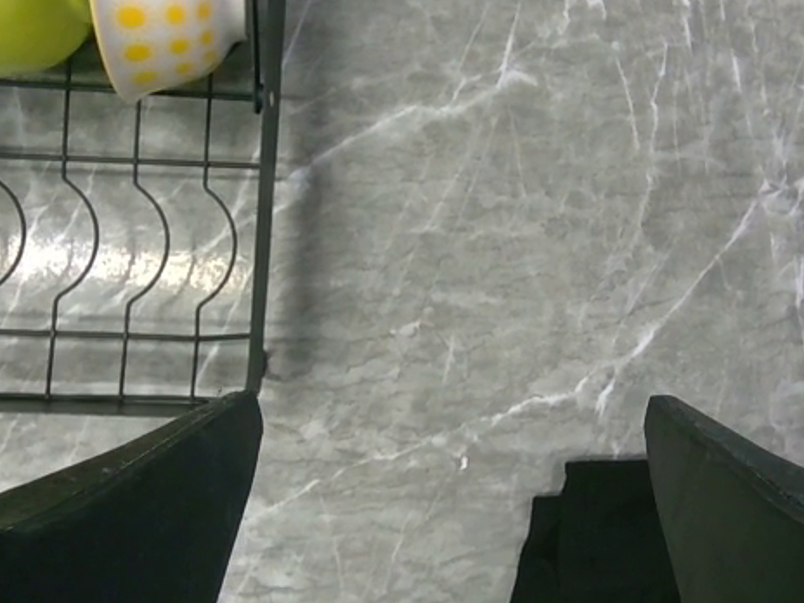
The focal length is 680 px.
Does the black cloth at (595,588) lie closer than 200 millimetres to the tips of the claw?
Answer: No.
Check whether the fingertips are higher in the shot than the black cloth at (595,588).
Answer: Yes.
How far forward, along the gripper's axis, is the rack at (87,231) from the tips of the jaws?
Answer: Roughly 192 millimetres.
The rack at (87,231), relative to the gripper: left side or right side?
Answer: Left, as far as I can tell.
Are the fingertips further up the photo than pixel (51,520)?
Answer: Yes.
